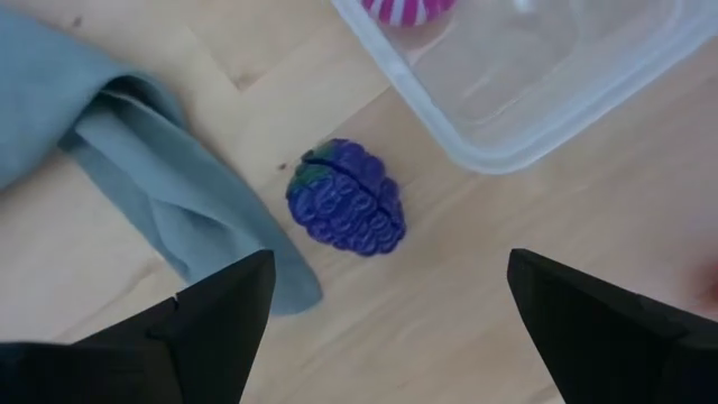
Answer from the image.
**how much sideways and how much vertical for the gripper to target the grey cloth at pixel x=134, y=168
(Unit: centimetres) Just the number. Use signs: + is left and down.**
[+12.3, -1.1]

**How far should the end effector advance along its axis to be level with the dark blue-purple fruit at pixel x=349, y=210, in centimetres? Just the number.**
5.0

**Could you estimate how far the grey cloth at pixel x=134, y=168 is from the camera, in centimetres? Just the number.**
17.8

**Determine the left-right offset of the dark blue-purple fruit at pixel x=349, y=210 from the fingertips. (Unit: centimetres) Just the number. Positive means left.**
+1.6

